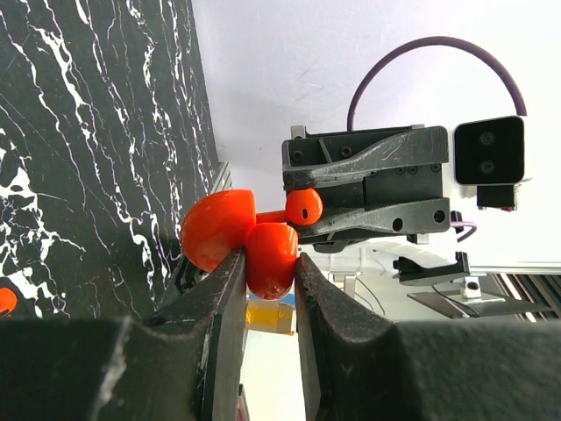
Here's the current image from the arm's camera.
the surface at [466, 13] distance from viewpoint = 59.0 cm
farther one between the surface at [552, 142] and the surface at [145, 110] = the surface at [552, 142]
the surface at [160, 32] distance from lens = 46.7 cm
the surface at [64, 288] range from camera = 27.9 cm
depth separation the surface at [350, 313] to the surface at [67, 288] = 20.3 cm
